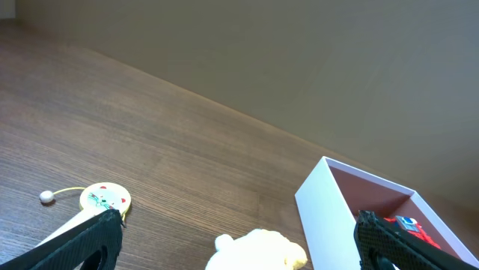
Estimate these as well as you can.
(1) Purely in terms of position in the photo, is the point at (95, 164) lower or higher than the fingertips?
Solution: Higher.
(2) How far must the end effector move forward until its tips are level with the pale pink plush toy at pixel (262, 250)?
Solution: 7.5cm.
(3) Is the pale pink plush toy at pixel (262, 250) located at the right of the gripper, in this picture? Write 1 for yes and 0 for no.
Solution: 1
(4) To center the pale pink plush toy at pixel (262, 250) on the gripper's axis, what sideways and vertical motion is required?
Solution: Right by 1.9cm / down by 11.1cm.
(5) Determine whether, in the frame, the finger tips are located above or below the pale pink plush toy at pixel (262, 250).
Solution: Above.
